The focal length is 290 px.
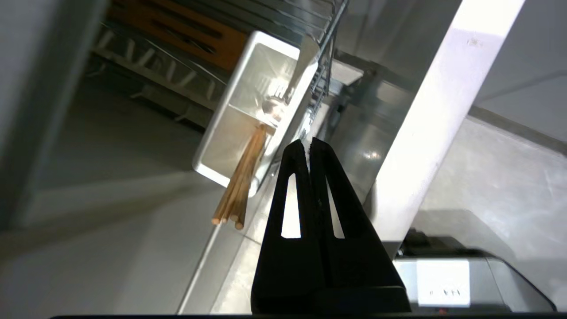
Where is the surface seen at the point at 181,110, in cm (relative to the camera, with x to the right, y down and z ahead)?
(-14.6, -7.9, 40.9)

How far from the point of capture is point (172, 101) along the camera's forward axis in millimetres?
404

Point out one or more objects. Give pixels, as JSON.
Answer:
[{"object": "white cup", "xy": [252, 110]}, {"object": "wood strip", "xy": [177, 33]}, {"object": "rack", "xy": [328, 53]}]

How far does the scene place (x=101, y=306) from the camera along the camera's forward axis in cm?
29.2

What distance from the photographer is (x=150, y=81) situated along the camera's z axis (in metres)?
0.391

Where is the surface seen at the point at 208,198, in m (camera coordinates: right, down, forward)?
(-0.116, 0.052, 0.445)

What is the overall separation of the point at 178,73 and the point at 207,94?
48mm

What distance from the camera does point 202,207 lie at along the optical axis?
43.6 centimetres

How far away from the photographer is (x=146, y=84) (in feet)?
1.285

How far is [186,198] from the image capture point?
0.380 meters

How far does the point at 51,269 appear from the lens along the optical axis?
215 mm

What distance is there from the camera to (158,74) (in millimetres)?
390
